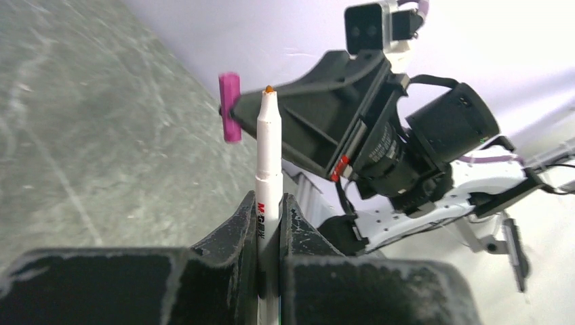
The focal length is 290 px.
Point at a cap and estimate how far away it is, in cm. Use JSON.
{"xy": [230, 107], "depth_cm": 17.4}
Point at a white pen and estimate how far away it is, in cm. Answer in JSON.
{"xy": [268, 149], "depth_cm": 9.6}
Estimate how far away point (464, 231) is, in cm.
81.7
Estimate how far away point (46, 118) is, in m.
0.358
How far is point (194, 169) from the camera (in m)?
0.509
